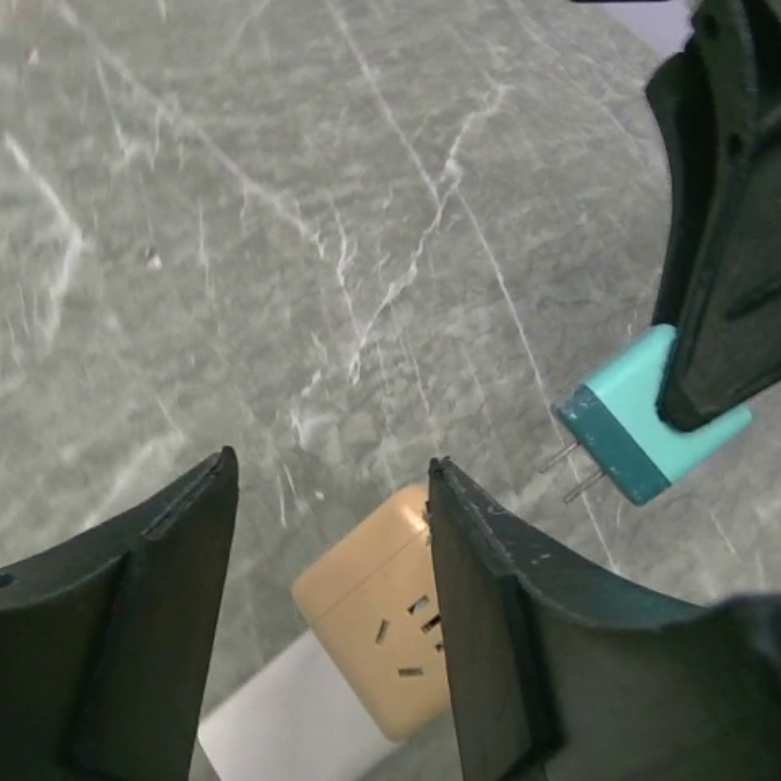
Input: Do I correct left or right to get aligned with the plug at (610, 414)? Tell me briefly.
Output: The answer is right.
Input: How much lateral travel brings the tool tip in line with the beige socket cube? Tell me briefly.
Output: My estimate is 0.9 cm right.
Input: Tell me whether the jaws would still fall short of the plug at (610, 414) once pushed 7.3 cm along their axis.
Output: no
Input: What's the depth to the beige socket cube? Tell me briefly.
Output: I'd say 19.1 cm.
